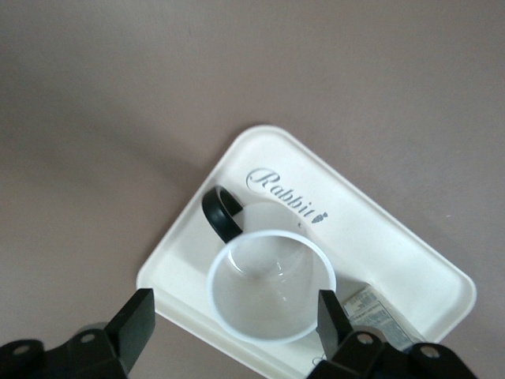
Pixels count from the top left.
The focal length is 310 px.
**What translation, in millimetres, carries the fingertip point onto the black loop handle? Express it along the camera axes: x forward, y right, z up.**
[59, -15, 53]

